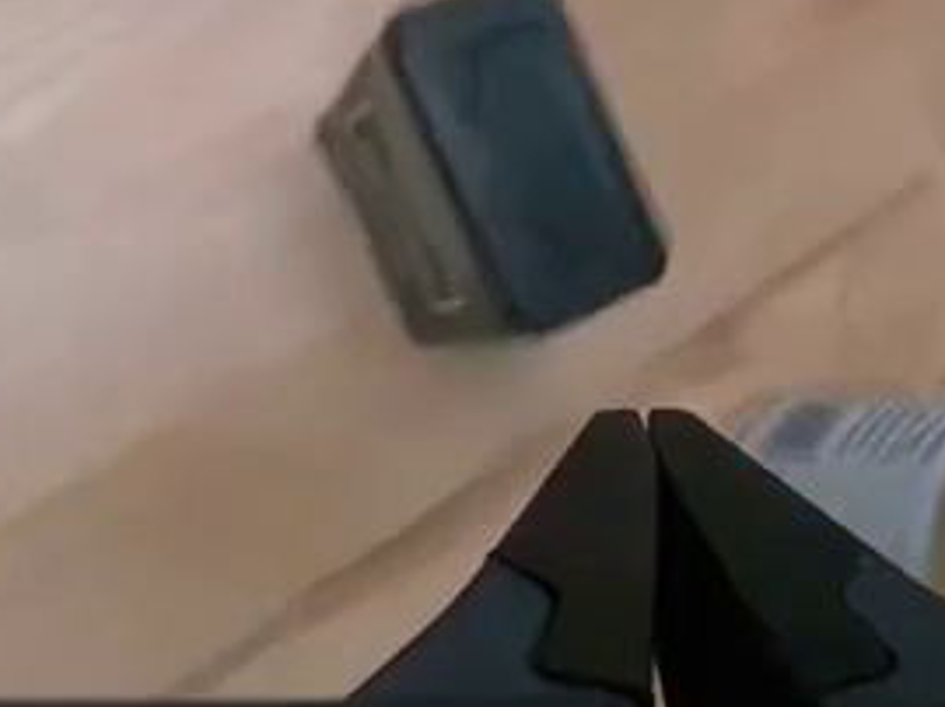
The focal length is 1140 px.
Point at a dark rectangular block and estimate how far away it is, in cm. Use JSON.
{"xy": [495, 166], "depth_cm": 18.0}
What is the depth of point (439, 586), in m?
0.256
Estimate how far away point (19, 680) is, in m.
0.228
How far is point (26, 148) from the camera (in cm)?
23.4
